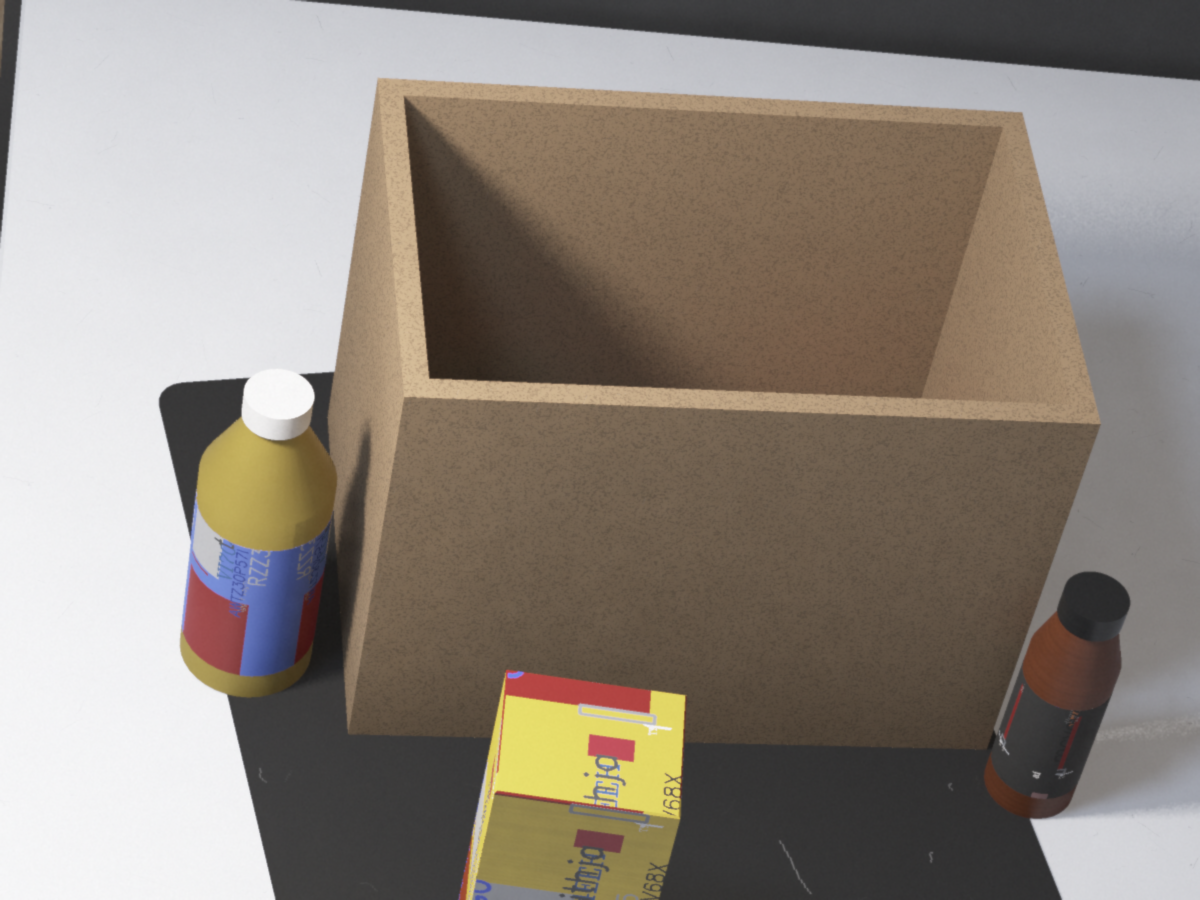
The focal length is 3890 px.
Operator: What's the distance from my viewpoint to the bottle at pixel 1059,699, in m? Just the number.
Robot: 1.73
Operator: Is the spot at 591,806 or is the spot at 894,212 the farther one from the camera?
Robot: spot at 894,212
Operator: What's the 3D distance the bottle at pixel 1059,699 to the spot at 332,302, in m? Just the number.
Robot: 0.45
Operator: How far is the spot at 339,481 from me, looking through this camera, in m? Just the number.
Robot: 1.84
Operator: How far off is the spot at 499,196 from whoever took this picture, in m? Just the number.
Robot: 1.79
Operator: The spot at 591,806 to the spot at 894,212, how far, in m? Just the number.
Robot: 0.42
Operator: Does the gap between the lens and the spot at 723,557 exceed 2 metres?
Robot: Nope
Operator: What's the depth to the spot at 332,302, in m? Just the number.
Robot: 1.96
